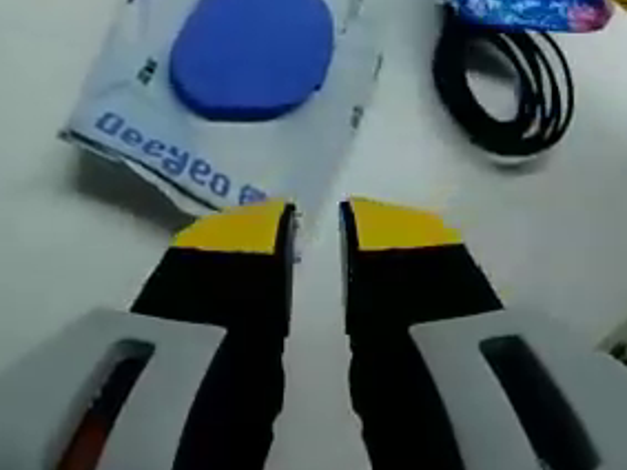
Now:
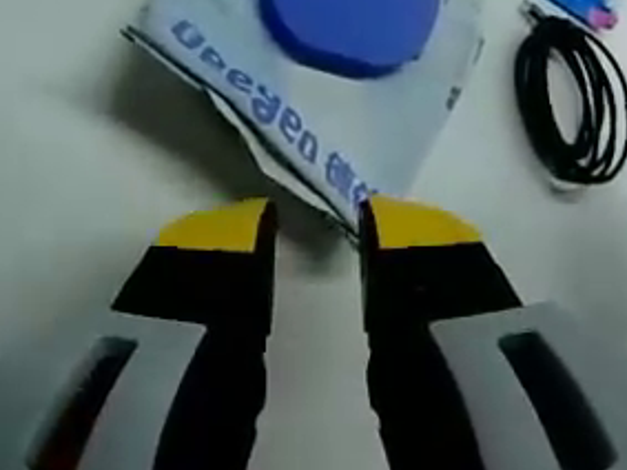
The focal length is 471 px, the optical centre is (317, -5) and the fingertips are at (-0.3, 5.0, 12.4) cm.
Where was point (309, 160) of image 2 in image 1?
[222, 195]
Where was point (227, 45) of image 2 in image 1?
[144, 122]
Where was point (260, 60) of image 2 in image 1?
[174, 127]
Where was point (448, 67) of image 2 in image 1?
[350, 89]
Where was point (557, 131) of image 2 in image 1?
[488, 115]
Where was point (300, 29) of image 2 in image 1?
[203, 95]
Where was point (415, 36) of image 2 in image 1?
[314, 70]
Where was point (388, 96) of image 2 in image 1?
[293, 128]
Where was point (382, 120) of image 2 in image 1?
[289, 150]
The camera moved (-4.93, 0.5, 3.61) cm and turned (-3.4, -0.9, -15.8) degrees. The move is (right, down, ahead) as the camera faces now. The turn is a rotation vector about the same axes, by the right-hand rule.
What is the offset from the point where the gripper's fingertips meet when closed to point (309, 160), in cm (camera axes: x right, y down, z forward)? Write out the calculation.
Match in image 1: (222, 195)
Lens distortion: too large to triangulate
Estimated depth ≈ 13.2 cm
Right of the camera ≈ -0.2 cm
Down from the camera ≈ 4.8 cm
From the fingertips = (right, down, depth) - fingertips = (-0.2, 4.8, 13.2) - (-0.3, 5.0, 12.4) = (0.1, -0.2, 0.8) cm
If I closed now, would that point be between the fingertips? maybe
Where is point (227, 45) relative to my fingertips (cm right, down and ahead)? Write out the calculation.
Match in image 1: (144, 122)
Lens distortion: too large to triangulate
Estimated depth ≈ 14.1 cm
Right of the camera = (x - centre x) * depth / focal length = (227 - 317) * 14.1 / 471 = -2.7 cm
Down from the camera = (y - centre y) * depth / focal length = (45 - (-5)) * 14.1 / 471 = 1.5 cm
From the fingertips = (right, down, depth) - fingertips = (-2.7, 1.5, 14.1) - (-0.3, 5.0, 12.4) = (-2.4, -3.5, 1.7) cm
If I closed now, would that point be between the fingertips? no
